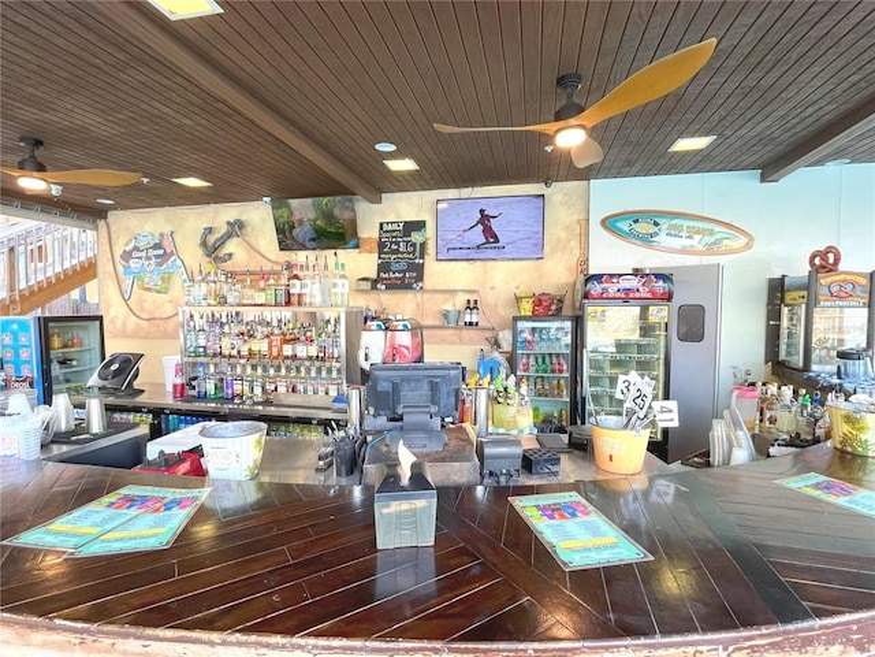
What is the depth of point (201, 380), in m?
4.59
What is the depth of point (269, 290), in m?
4.57
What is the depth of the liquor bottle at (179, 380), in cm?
461.5
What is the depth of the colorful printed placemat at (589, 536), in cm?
116.3
